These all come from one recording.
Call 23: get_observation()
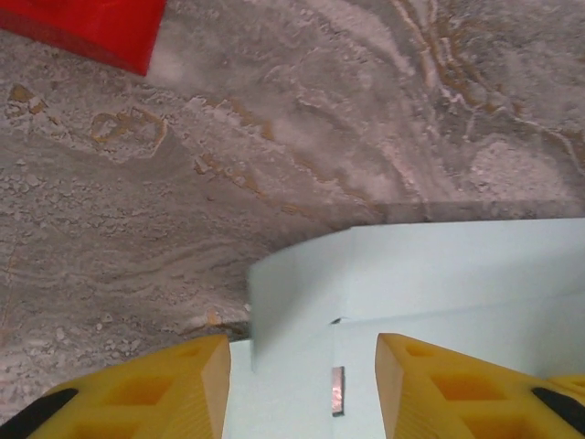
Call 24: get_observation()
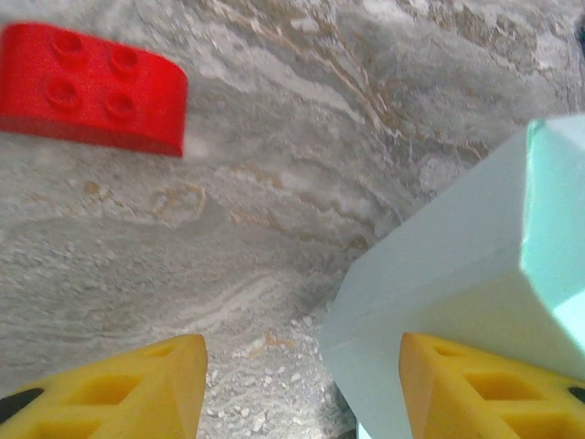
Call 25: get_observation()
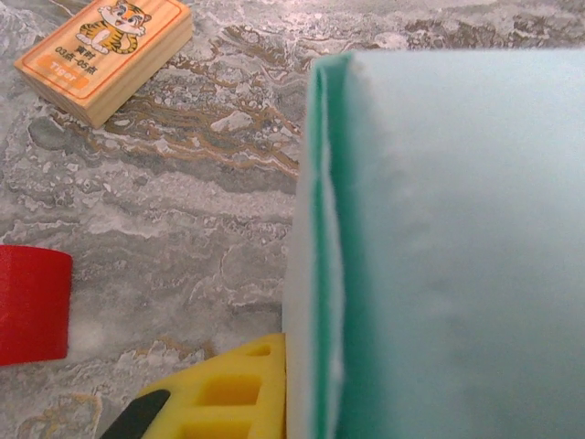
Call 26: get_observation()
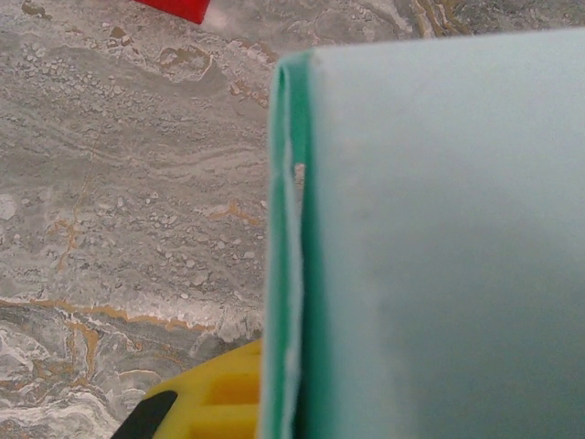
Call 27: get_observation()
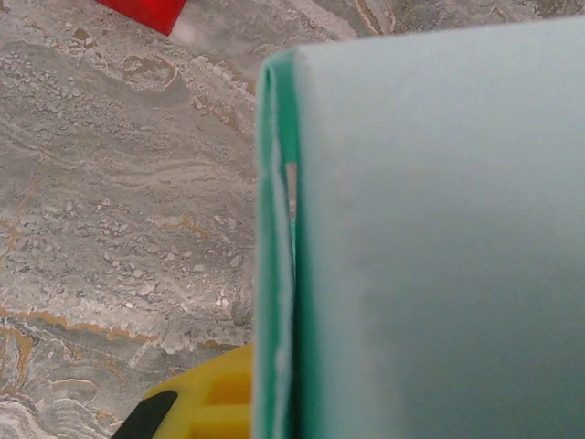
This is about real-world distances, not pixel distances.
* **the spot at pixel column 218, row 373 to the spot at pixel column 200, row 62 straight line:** 0.139 metres
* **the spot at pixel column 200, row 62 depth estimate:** 0.161 metres
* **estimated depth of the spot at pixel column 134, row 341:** 0.147 metres
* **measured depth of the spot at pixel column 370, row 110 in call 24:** 0.195 metres
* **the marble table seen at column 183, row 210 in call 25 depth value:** 0.129 metres
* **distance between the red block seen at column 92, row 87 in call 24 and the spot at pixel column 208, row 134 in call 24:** 0.047 metres
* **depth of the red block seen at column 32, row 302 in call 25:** 0.099 metres
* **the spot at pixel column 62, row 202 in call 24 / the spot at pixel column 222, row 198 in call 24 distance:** 0.057 metres
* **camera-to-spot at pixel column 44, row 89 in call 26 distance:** 0.147 metres
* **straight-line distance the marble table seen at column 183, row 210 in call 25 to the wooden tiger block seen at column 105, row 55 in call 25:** 0.063 metres
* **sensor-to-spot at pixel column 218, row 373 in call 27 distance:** 0.070 metres
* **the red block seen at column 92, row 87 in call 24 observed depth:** 0.117 metres
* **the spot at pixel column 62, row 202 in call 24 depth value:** 0.124 metres
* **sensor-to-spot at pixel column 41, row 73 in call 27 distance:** 0.145 metres
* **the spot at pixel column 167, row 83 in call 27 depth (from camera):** 0.157 metres
